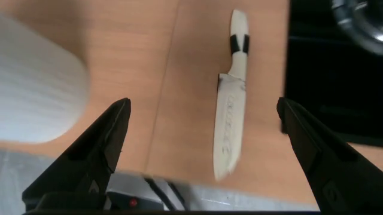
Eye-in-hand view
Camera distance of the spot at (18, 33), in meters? 0.236
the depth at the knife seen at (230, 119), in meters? 0.312
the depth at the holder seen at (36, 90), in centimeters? 24.9
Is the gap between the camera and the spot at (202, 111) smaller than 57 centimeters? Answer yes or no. Yes.
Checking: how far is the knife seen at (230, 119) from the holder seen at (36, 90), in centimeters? 27.2
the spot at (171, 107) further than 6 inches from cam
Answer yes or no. Yes.
